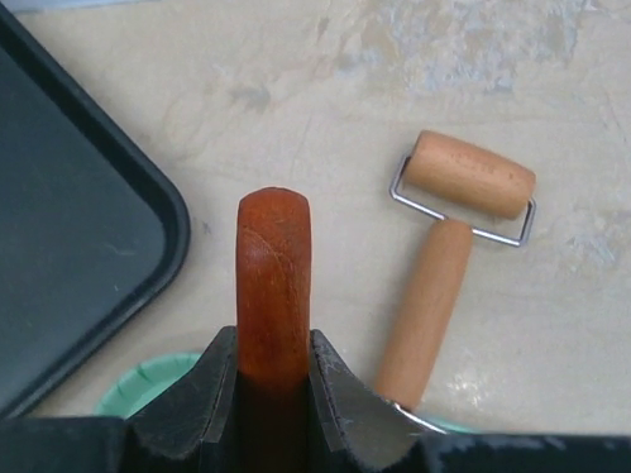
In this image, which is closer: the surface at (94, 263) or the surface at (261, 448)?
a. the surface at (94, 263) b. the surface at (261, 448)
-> b. the surface at (261, 448)
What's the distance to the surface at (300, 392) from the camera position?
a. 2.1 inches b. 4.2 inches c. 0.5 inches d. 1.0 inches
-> b. 4.2 inches
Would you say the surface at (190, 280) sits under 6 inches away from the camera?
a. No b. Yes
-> a. No
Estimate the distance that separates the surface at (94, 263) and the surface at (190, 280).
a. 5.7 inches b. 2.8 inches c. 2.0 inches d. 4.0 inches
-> c. 2.0 inches
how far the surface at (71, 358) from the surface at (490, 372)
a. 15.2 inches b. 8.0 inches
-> b. 8.0 inches
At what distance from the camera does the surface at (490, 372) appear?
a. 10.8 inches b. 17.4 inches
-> a. 10.8 inches
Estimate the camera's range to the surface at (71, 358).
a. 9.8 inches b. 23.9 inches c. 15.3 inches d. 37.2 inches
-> a. 9.8 inches
